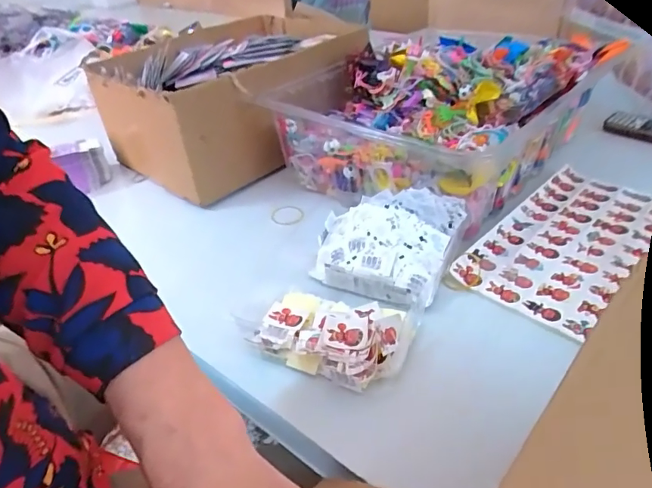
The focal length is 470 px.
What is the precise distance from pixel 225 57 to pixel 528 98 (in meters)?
0.471

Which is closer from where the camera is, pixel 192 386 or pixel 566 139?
pixel 192 386

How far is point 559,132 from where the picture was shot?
0.668 m

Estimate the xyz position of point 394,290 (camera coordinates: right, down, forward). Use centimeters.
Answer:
(6.7, 4.5, 46.0)

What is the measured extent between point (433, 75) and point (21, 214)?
558 mm

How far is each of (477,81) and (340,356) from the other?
429 millimetres

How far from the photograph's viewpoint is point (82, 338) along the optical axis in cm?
22.7

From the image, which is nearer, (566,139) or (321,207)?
(321,207)

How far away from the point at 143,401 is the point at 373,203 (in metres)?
0.366

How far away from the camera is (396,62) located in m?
0.703

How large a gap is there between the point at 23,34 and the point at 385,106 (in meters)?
1.249

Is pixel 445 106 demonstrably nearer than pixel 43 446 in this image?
No

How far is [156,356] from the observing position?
23.6 centimetres

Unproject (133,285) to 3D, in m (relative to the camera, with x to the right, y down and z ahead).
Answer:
(-0.105, 0.022, 0.257)

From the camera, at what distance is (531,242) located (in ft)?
1.766

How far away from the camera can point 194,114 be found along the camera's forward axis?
65.8cm

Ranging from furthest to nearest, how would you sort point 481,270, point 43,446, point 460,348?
point 481,270, point 460,348, point 43,446

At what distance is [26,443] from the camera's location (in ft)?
1.124

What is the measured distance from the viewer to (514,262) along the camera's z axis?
20.00 inches

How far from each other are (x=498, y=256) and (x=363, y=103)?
0.324 metres

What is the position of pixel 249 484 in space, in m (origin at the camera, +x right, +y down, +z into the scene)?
(-0.035, 0.112, 0.219)

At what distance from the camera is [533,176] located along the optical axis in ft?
2.101

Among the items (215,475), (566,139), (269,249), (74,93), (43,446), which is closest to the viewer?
(215,475)
